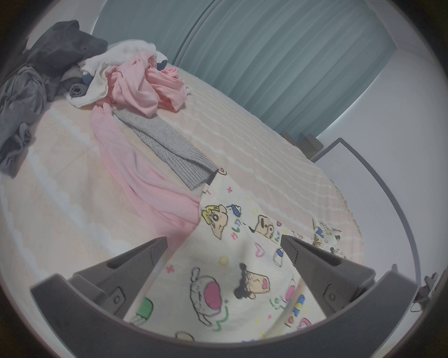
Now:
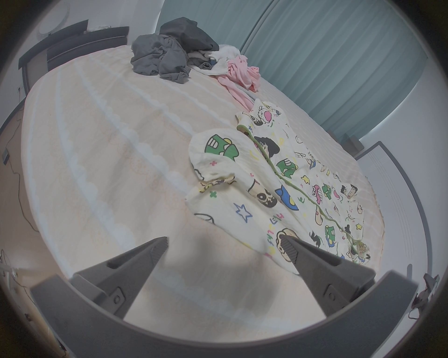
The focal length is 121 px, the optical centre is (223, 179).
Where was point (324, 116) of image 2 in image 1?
[278, 118]
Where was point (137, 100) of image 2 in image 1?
out of view
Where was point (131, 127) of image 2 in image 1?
out of view
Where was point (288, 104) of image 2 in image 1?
[236, 115]
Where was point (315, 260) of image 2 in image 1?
on the gripper
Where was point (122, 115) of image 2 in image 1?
out of view
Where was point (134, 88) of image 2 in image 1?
out of view
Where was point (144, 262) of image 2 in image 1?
on the gripper
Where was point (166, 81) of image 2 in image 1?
out of view
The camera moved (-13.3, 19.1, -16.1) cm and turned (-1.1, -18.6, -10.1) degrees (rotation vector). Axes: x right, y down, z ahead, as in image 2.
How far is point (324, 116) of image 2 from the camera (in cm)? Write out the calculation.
Same point in image 1: (278, 118)
Lens distortion: too large to triangulate
Depth ≈ 105.4 cm
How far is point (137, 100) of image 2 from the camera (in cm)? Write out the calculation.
Same point in image 1: out of view, so can't triangulate
Depth ≈ 16.3 cm
